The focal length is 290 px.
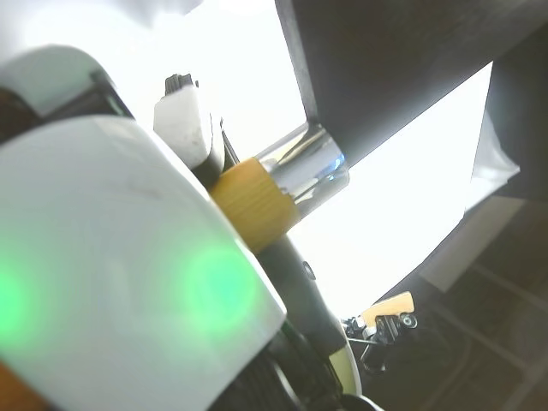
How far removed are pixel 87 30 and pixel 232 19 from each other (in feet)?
0.325

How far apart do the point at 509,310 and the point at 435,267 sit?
561 mm

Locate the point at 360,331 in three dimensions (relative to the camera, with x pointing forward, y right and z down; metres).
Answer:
(0.365, 0.097, 0.130)

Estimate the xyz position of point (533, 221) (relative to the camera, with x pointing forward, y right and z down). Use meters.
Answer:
(1.977, 1.787, -0.067)

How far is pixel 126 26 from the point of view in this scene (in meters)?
0.182

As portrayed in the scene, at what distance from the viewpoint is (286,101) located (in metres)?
0.270

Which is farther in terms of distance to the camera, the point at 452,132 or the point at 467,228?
the point at 467,228

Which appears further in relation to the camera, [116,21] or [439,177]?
[439,177]

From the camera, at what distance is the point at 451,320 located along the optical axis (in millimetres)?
2056

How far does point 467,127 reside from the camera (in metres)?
0.498

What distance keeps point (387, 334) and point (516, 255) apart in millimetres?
2263

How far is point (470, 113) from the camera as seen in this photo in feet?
1.563

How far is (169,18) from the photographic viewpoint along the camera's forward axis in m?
0.193

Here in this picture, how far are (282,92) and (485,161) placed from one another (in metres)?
0.548

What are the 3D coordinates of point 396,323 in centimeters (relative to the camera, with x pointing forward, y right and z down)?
(33.1, 13.0, 10.9)

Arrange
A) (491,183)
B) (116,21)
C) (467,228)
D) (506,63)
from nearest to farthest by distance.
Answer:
(116,21)
(506,63)
(491,183)
(467,228)

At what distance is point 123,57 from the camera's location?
0.190m

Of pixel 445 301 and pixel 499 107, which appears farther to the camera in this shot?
pixel 445 301

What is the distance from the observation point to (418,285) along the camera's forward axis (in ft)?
6.819

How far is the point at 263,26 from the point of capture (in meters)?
0.224

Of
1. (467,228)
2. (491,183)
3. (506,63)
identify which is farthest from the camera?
(467,228)

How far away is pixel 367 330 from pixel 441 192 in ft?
1.247

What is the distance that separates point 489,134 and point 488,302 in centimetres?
193.4
